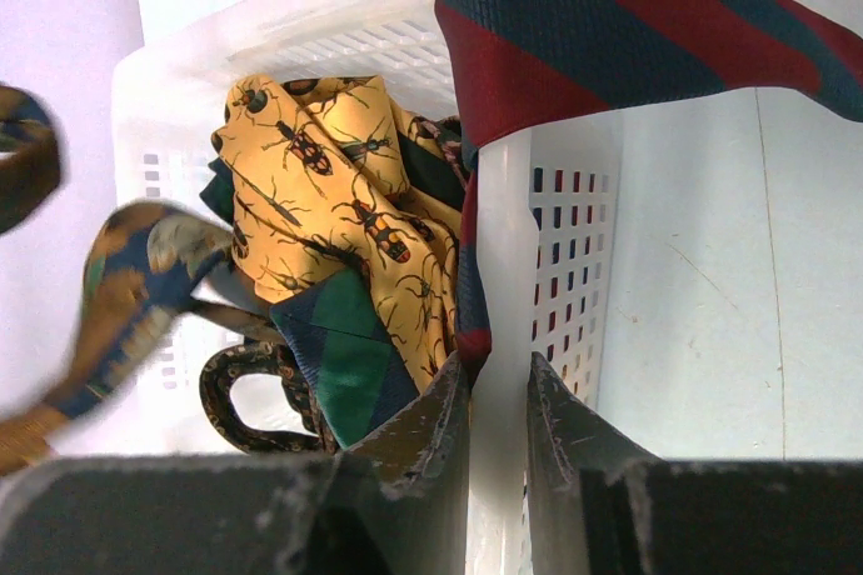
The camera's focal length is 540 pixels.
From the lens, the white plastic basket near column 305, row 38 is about 190 mm away.
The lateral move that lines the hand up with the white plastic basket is 68 mm to the left.
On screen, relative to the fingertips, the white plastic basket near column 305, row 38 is higher.
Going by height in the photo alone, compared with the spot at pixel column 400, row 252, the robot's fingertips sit lower.
